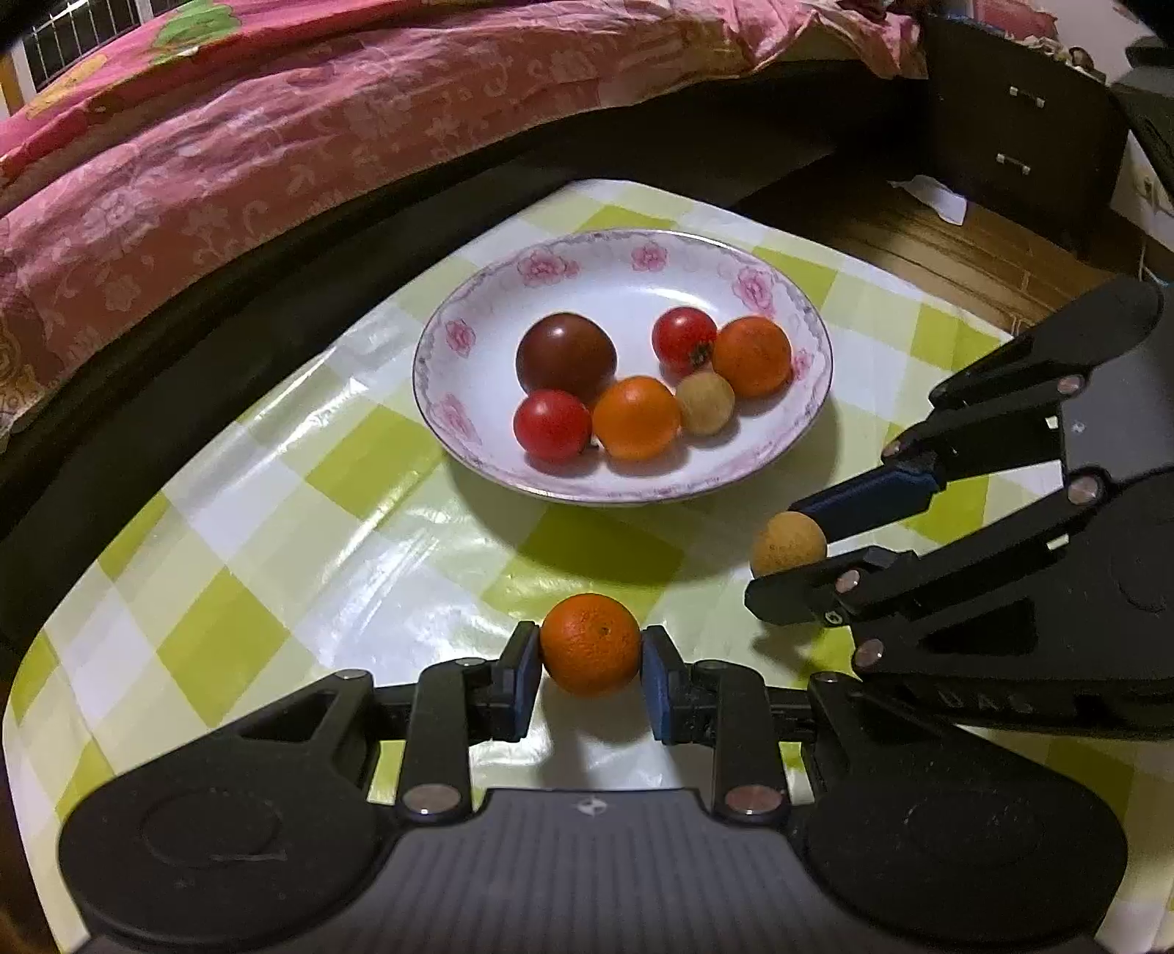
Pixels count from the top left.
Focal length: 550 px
The red cherry tomato located at (552, 422) has a width of 0.029 metres.
The distance between the lens and the red cherry tomato located at (552, 422) is 0.200 metres.
Relative to the camera, the pink bedspread located at (221, 124) sits at a depth of 0.187 metres.
